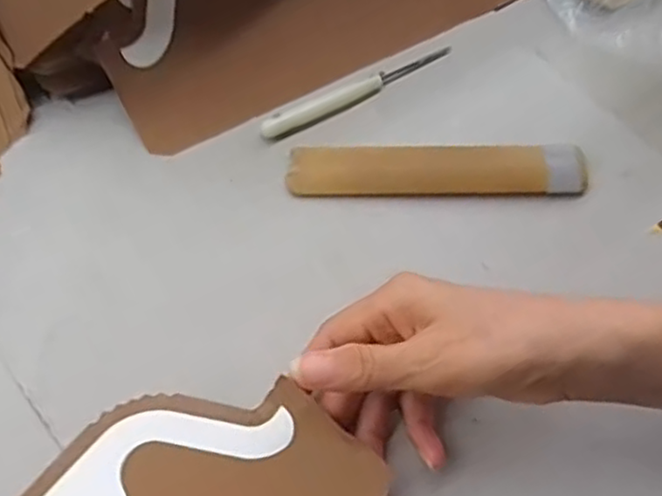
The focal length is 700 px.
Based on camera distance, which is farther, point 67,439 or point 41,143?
point 41,143

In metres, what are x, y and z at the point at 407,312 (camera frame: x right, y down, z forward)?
(0.034, 0.029, 0.312)

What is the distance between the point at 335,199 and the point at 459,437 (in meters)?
0.147

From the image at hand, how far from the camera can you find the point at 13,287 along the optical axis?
1.230 feet

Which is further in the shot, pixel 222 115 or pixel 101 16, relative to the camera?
pixel 222 115

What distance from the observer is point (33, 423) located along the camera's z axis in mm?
348

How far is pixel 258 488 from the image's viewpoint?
13.32 inches

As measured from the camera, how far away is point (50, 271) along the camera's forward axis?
1.247 ft

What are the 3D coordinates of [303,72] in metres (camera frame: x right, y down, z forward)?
(-0.017, -0.111, 0.444)

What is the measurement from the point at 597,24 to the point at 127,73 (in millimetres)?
297

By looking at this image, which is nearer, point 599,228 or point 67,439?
point 67,439

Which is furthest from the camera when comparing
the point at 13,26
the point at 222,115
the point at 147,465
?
the point at 222,115

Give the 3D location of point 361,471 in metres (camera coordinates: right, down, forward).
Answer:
(0.014, 0.106, 0.331)

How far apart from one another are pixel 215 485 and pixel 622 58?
1.153 ft

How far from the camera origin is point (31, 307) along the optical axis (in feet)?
1.216

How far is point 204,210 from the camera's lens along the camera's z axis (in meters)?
0.403

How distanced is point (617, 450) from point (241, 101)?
0.944 ft

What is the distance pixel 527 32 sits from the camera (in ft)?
1.502

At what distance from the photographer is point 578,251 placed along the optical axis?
0.397 m

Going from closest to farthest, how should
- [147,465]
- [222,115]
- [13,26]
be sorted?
[147,465] < [13,26] < [222,115]

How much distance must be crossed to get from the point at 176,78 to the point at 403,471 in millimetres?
254

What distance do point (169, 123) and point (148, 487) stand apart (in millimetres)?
206

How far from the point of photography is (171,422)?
348 millimetres
